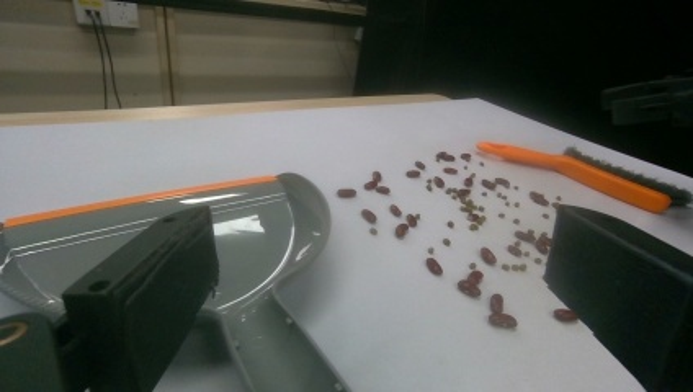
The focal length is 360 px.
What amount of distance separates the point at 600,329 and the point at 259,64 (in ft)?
5.30

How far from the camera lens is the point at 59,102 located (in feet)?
3.75

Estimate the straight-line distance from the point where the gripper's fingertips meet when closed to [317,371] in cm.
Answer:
6.4

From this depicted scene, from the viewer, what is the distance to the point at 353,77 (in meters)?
1.78

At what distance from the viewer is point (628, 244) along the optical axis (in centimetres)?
7.0

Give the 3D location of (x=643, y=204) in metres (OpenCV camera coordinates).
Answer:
(0.318, 0.009, 0.378)

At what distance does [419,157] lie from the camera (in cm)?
40.9

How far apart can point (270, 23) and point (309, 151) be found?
51.28 inches

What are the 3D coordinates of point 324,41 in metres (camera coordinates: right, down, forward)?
(-0.102, -0.707, 1.616)

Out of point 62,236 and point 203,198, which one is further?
point 203,198

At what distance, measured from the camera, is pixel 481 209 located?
0.32 metres

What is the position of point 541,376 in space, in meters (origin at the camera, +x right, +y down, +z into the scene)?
(0.101, 0.094, 0.183)

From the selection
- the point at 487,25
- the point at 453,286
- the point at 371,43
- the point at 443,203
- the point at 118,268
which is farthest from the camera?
the point at 371,43

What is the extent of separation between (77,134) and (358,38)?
1.57 metres

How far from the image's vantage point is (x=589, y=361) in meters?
0.20

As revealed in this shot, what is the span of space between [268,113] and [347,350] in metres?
0.34

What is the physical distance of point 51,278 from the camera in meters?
0.18

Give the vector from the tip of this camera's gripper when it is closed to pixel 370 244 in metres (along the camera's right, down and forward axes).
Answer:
(0.007, 0.027, 0.142)

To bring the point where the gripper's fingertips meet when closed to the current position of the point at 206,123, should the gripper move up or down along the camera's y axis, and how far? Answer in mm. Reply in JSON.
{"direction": "up", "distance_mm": 88}

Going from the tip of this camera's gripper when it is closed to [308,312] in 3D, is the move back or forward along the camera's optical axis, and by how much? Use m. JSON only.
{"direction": "forward", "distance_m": 0.081}

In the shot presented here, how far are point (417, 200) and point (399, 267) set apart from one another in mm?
97

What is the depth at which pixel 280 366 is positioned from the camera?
5.45 inches

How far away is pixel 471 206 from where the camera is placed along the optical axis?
325mm

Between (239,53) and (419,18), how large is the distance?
736 millimetres

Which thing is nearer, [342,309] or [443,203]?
[342,309]

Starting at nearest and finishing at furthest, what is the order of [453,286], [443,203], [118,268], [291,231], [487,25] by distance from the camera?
[118,268], [453,286], [291,231], [443,203], [487,25]
